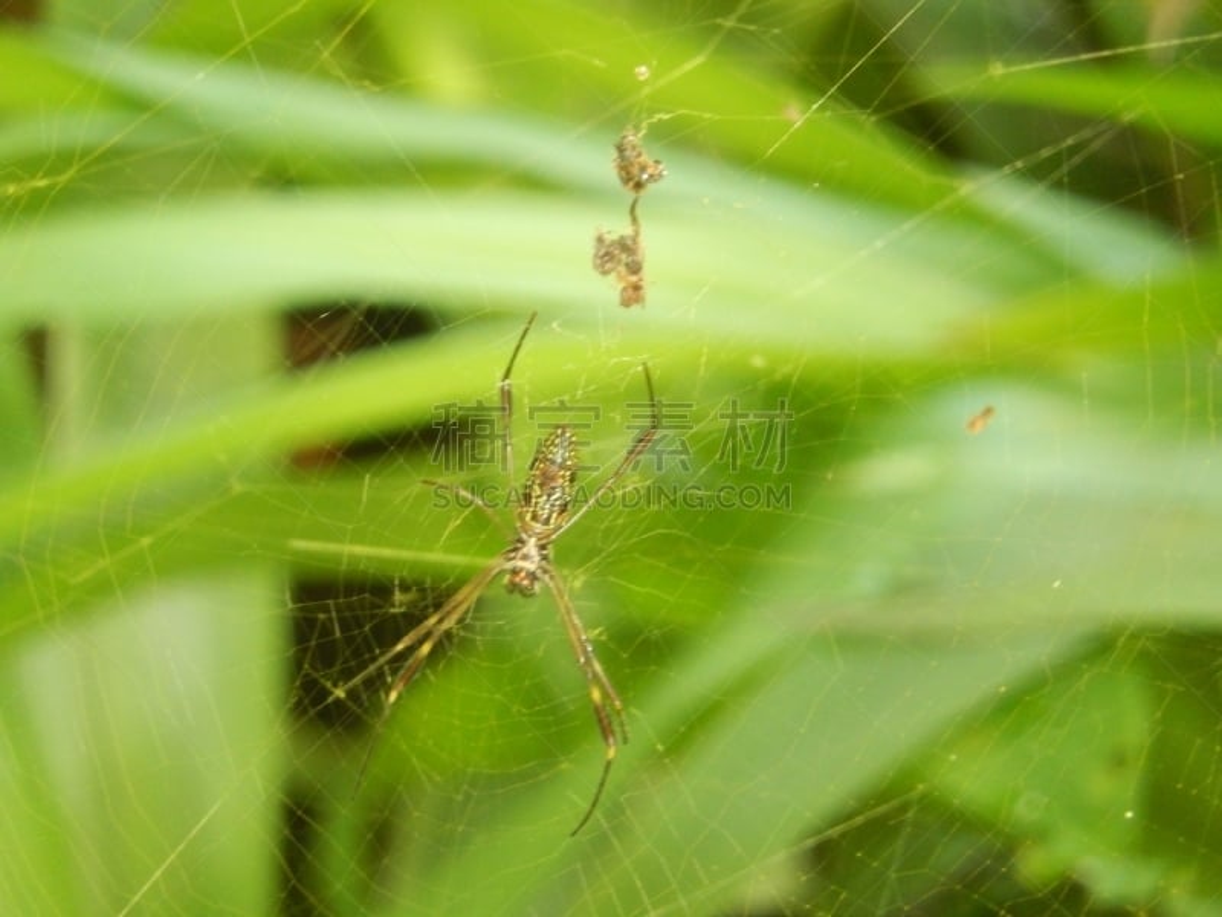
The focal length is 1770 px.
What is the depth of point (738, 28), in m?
0.248
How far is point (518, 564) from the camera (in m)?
0.251
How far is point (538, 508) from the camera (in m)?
0.246
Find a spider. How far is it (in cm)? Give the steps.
Location: (536, 566)
Opposite edges: (532, 314), (573, 832)
Size in the image = √((573 - 532)² + (832 - 314)²) = 520 px
Real size ≈ 7.3 cm
Distance from the camera = focal length · real size / size in the image = 1770 · 7.3 / 520 = 24.8 cm
